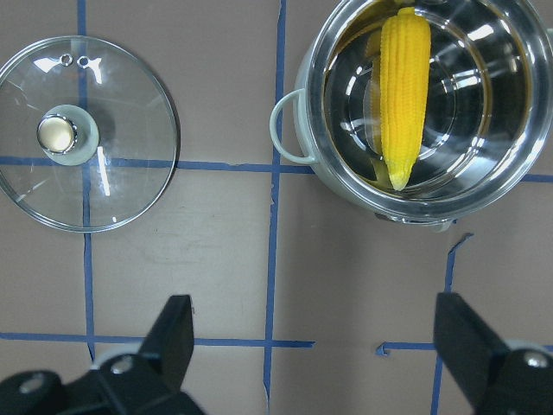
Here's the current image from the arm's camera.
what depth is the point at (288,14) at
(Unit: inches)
19.0 inches
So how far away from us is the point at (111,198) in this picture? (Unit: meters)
0.512 meters
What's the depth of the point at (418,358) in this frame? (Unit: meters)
0.557 meters
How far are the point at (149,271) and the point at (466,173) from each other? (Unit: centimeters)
39.9 centimeters
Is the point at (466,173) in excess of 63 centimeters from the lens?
no
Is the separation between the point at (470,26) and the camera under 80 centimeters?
yes
